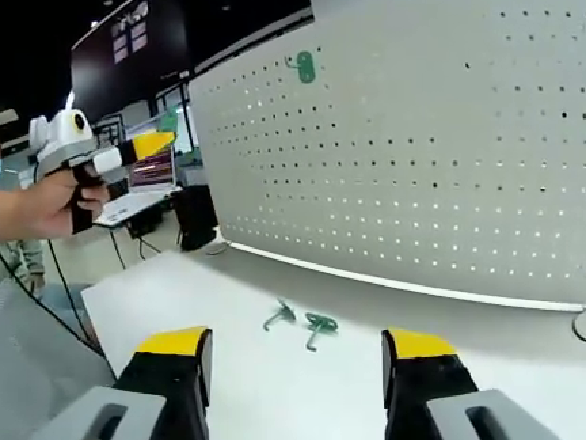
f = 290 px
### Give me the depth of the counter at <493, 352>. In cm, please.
22.6 centimeters

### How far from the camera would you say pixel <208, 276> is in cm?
52.5 centimeters

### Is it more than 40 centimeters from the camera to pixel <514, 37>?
nope

